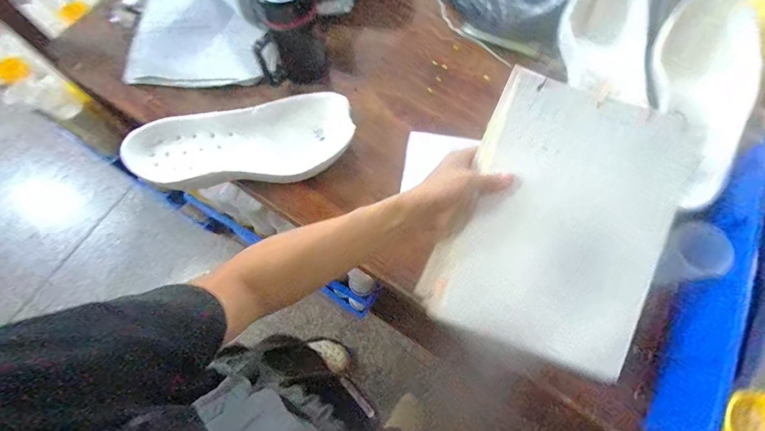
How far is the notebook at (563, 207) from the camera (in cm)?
43.2
